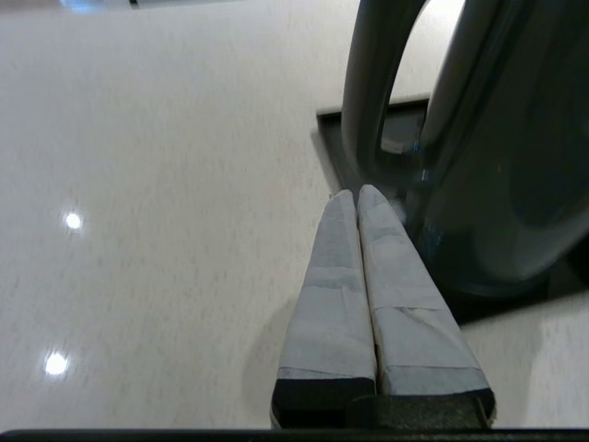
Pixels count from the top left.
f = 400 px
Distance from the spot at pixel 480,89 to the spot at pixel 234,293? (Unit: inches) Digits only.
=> 9.0
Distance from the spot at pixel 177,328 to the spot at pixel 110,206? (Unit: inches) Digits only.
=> 5.6
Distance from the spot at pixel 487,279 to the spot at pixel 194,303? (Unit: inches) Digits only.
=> 8.8
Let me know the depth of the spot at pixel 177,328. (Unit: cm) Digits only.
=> 30.8
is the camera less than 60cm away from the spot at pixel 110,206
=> yes
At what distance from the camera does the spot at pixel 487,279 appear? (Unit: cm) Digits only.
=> 28.8
